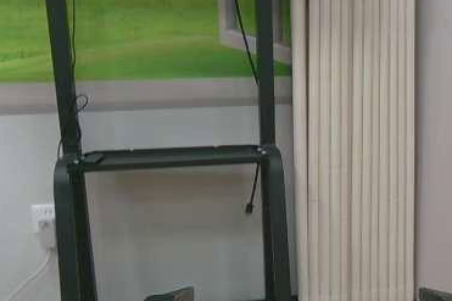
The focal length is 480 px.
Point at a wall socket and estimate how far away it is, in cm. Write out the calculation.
Location: (44, 232)
Edges: (42, 205), (45, 249)
Size in the image = sqrt((45 - 42)^2 + (249 - 205)^2) = 44 px
True size: about 12.6 cm
Distance from the camera = focal length * true size / size in the image = 480 * 12.6 / 44 = 137.5 cm
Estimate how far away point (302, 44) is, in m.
1.321
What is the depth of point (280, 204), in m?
1.234
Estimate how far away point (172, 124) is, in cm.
140.5
